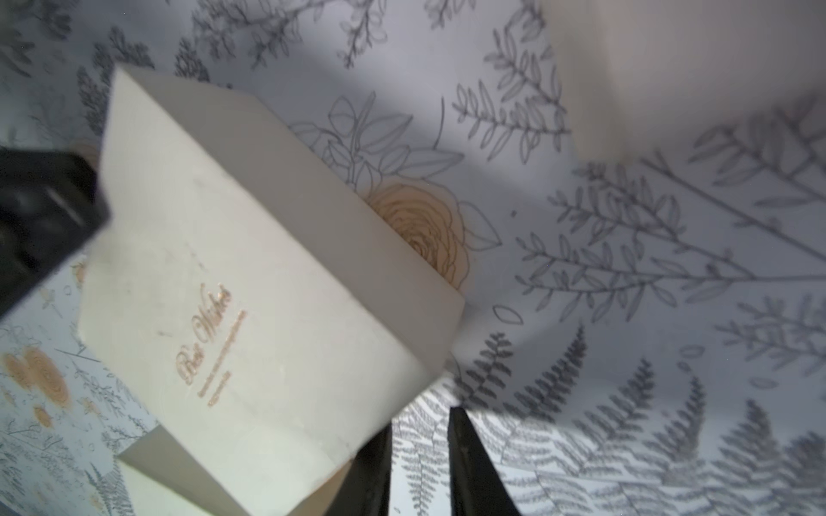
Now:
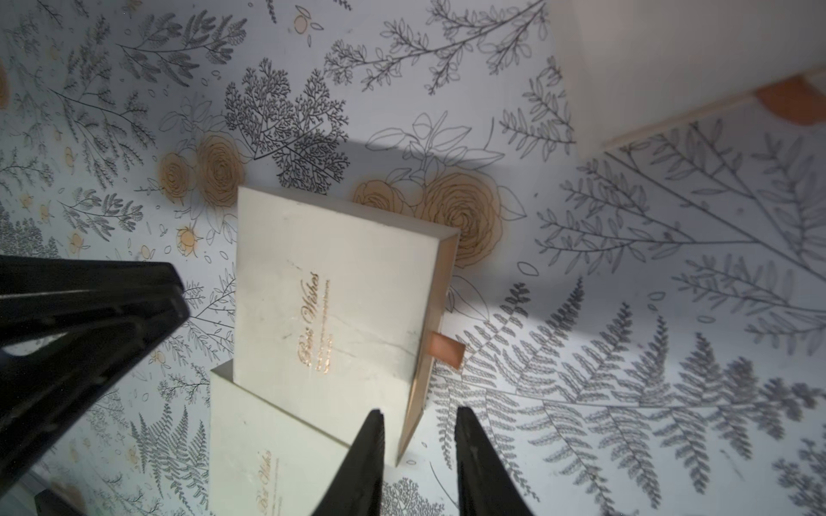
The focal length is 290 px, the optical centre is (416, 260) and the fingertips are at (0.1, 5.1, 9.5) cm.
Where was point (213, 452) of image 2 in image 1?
out of view
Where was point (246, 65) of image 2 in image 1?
[93, 39]
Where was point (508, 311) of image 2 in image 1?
[484, 367]
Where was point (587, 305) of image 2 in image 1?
[590, 362]
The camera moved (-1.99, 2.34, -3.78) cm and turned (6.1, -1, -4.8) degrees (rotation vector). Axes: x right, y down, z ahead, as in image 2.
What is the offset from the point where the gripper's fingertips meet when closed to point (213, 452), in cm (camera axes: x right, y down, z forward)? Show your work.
Match in image 1: out of view, so can't triangulate
Estimated depth ≈ 16.0 cm
Right of the camera ≈ -11.3 cm
Down from the camera ≈ 9.9 cm
Offset = (right, down, depth) - fingertips = (-11.3, 9.9, 16.0) - (0.1, 5.1, 9.5) = (-11.4, 4.8, 6.5) cm
Would closing now pinch that exact spot? no
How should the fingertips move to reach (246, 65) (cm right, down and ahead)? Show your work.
Match in image 1: (93, 39)
Lens distortion: small
With the camera's turn undone = (93, 39) rotated by (-6.1, 1, 4.8) degrees = (144, 65)
Disparity in x = 144 - 246 = -102 px
Pixels from centre = 144 - 416 = -272 px
Depth = (focal length × move right - pixels from centre × move ahead) / disparity = (290 × (-1.99) - (-272) × (-3.78)) / (-102) = (-577.1 - 1028.16) / (-102) = -1605.26 / (-102) = 15.7 cm
Right of the camera ≈ -9.2 cm
Down from the camera ≈ -9.9 cm
Offset = (right, down, depth) - fingertips = (-9.2, -9.9, 15.7) - (0.1, 5.1, 9.5) = (-9.3, -15.0, 6.2) cm
Would closing now pinch that exact spot? no
